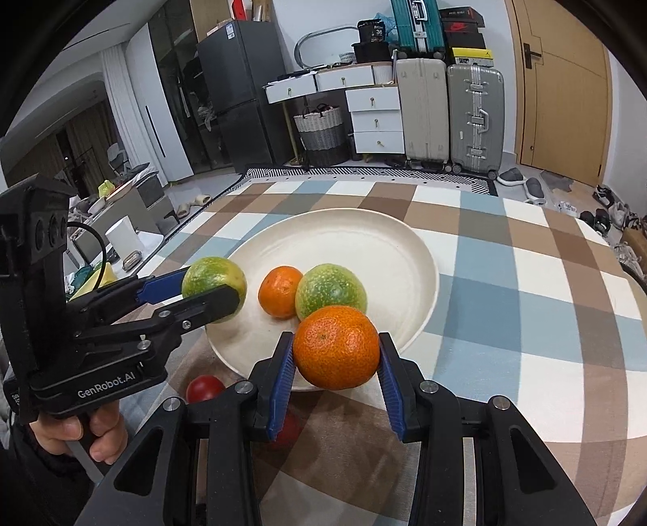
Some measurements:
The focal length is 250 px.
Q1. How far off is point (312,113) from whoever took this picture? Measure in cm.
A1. Its depth is about 142.2 cm.

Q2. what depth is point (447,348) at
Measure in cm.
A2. Looks like 15.9 cm.

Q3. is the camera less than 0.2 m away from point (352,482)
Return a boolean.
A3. true

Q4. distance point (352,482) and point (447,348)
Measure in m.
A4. The distance is about 0.110 m.

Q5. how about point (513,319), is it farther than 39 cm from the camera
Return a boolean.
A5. false

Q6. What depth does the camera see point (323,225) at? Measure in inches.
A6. 10.6 in or so.

